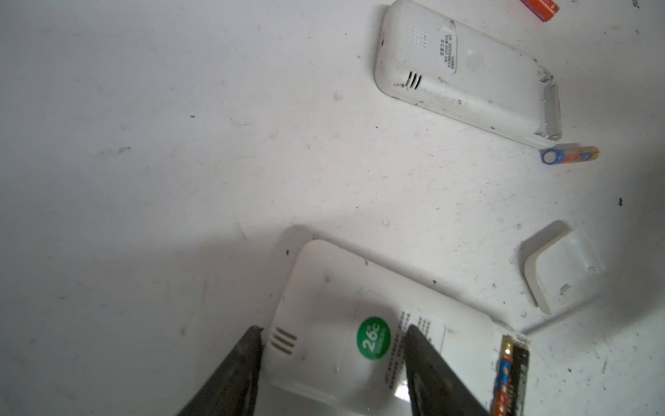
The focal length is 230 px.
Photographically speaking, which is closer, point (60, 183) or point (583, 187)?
point (60, 183)

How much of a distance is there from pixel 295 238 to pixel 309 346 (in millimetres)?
42

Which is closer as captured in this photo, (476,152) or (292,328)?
(292,328)

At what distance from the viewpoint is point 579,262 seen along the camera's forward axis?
148mm

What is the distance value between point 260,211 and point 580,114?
244 mm

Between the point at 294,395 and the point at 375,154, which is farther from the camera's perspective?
the point at 375,154

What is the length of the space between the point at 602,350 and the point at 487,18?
220 mm

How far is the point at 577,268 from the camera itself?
148mm

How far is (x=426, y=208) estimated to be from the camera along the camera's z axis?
0.128 metres

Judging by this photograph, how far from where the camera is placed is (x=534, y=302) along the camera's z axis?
0.448 ft

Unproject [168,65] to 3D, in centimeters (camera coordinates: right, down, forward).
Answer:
(-7.5, -6.0, 10.8)

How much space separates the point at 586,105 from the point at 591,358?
0.170 m

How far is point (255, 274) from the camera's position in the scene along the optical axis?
0.337 feet

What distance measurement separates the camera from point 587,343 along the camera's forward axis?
0.465 ft

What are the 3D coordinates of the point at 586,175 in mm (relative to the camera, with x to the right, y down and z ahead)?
(184, -18, 168)

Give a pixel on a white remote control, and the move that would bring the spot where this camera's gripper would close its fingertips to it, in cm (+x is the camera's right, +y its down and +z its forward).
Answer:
[324,288], offset (-0.2, -1.9, 0.0)

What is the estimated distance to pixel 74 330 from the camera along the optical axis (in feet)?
0.278

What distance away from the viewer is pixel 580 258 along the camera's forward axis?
0.148 meters
